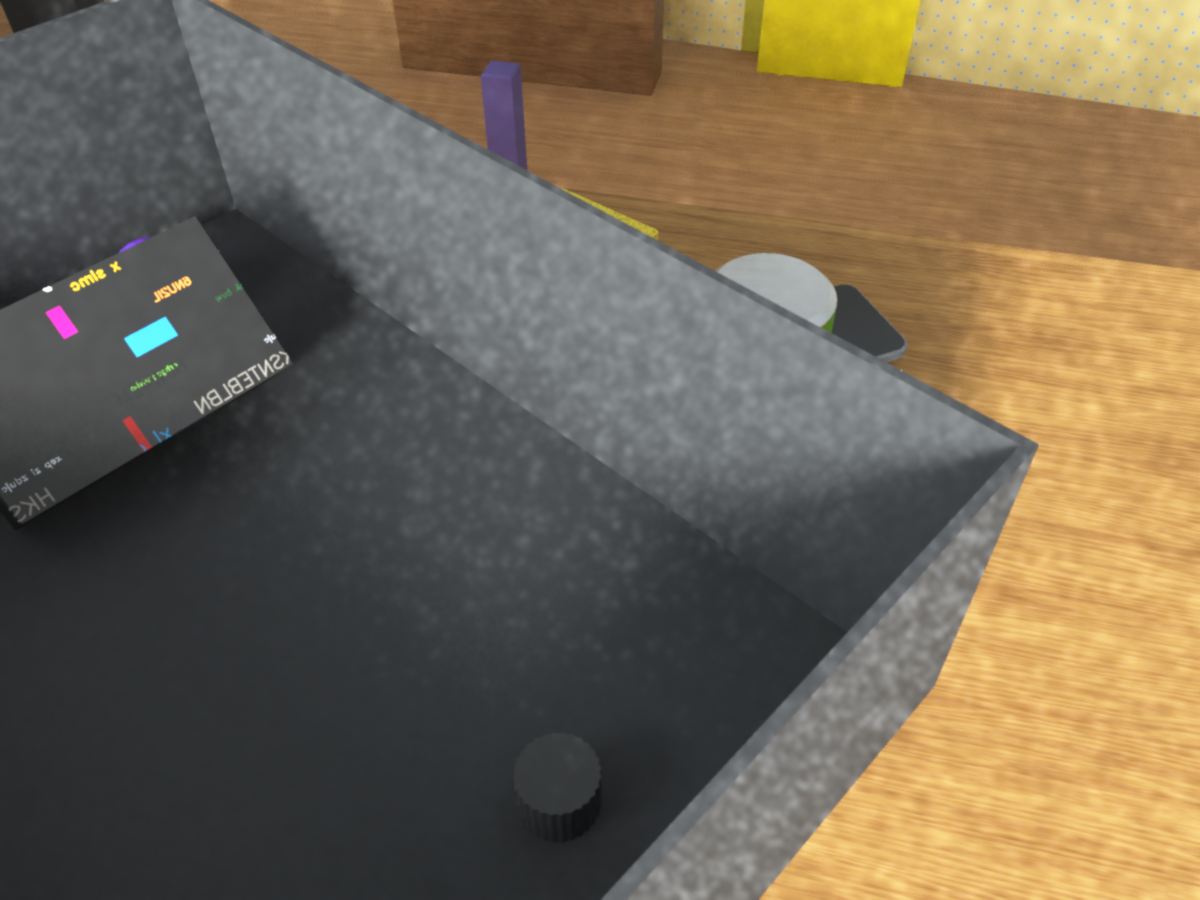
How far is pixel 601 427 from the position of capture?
0.582m

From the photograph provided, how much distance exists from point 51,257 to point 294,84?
0.724 ft

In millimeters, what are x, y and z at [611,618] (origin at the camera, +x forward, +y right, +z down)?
(529, 6, 85)

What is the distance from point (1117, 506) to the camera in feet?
1.904

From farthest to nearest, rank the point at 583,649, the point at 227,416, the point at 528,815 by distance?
1. the point at 227,416
2. the point at 583,649
3. the point at 528,815

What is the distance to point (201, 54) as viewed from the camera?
68.1 cm

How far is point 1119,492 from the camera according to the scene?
0.587 meters

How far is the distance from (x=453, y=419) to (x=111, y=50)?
32.2 centimetres

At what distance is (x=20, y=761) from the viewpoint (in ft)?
1.569

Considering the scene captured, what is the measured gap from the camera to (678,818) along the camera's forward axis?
0.285 m

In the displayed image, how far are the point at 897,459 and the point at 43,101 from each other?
0.556m

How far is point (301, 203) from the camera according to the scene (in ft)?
2.288

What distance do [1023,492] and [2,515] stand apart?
1.873ft

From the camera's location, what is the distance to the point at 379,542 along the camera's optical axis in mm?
564

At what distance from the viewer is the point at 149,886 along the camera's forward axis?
17.28 inches

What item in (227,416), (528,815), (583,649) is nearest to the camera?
(528,815)

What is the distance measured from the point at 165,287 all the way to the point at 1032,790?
0.502 m

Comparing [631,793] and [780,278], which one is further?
[780,278]

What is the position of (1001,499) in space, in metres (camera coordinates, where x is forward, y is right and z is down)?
(0.380, 0.146, 0.018)

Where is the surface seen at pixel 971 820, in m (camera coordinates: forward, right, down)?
(0.458, 0.163, 0.163)

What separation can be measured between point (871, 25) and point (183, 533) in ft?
8.326
